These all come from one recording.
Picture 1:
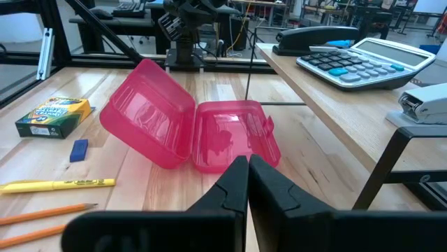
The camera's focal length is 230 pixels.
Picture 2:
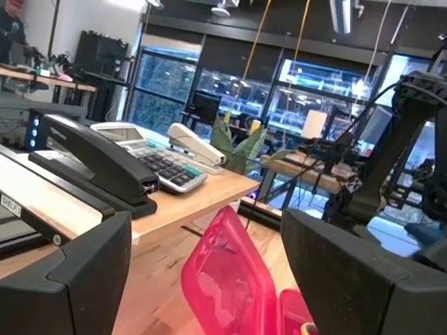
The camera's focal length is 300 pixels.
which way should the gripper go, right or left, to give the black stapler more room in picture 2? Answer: Right.
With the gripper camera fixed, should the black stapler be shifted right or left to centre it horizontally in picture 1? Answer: Left.
